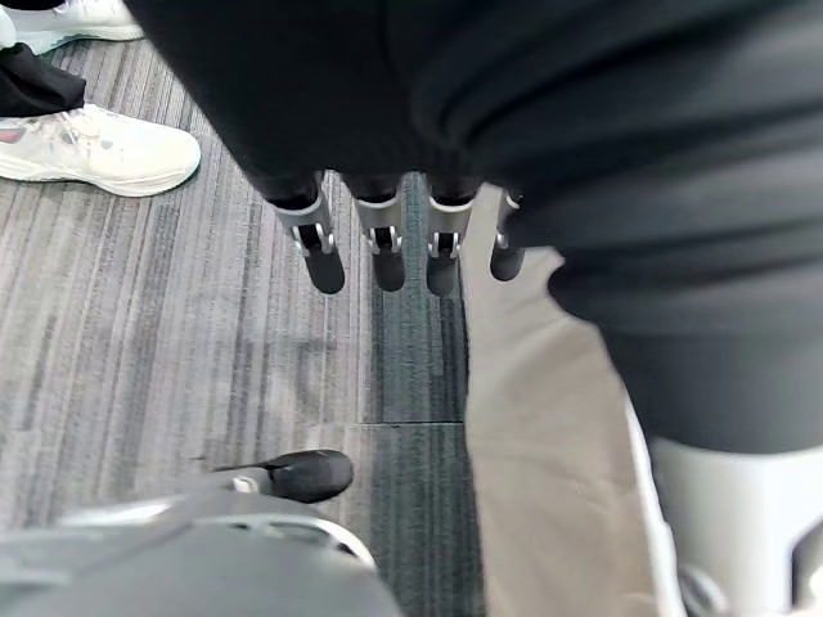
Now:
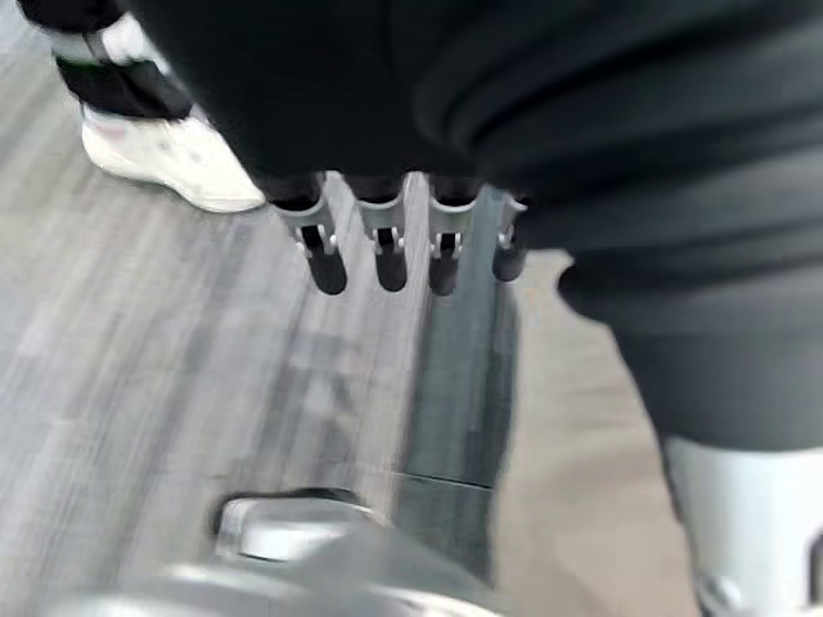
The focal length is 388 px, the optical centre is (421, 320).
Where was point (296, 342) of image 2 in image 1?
[248, 320]
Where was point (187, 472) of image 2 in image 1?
[161, 461]
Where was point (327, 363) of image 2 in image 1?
[287, 336]
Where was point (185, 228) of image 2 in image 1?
[103, 218]
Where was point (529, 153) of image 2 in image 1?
on the gripper
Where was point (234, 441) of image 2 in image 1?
[204, 424]
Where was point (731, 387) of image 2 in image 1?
on the gripper
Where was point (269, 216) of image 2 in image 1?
[194, 193]
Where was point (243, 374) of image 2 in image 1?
[200, 358]
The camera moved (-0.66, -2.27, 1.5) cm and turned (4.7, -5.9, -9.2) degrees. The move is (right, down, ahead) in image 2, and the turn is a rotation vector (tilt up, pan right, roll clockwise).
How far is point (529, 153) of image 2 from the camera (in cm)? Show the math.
In image 1: it moves with the camera, so can't triangulate
Depth by eye ≈ 5.9 cm
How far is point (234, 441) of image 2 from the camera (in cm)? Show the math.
In image 1: (204, 424)
Lens distortion: small
Corrected for the turn = (204, 424) rotated by (-4.7, 5.9, 9.2) degrees = (234, 420)
Disparity in y = 420 − 441 = -21 px
Pixels from centre = 420 − 320 = 100 px
Depth = (focal length × move down − pixels from centre × move ahead) ÷ disparity = (388 × (-2.27) − 100 × 1.5) ÷ (-21) = (-880.76 − 150) ÷ (-21) = -1030.76 ÷ (-21) = 49.1 cm
